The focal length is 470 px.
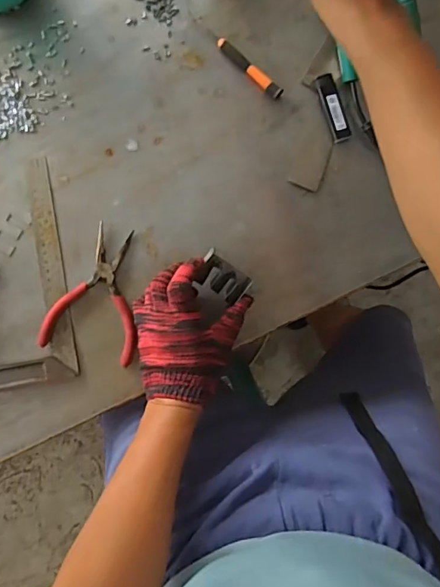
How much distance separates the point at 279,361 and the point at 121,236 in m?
0.88

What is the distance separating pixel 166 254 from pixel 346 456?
11.71 inches

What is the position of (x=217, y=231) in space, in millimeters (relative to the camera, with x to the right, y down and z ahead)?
(-3, -73, 543)

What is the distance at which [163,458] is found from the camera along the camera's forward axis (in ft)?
1.49

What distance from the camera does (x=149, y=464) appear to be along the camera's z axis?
0.45 meters

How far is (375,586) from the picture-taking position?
35.3cm

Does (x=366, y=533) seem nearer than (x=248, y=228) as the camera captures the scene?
Yes

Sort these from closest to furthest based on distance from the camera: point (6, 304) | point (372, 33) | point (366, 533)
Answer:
point (372, 33) → point (366, 533) → point (6, 304)

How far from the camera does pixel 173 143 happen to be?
0.54m

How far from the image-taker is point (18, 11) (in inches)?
20.28

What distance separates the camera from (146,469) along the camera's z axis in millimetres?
442

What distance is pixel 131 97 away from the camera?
1.743ft

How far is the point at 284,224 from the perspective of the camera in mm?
556

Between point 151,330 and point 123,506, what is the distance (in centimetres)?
16.4

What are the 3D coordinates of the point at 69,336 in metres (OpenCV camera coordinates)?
(-0.168, 0.047, 0.530)

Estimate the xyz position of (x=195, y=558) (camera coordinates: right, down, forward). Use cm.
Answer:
(-2.4, 24.4, 46.6)

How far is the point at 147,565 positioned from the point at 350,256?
1.245 ft

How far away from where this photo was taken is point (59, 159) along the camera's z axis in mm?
525

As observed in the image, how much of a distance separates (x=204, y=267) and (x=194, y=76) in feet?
0.76

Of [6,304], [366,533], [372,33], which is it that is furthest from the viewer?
[6,304]

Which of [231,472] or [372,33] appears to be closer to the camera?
[372,33]

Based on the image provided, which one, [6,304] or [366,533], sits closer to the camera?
[366,533]

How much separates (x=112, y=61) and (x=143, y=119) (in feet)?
0.26
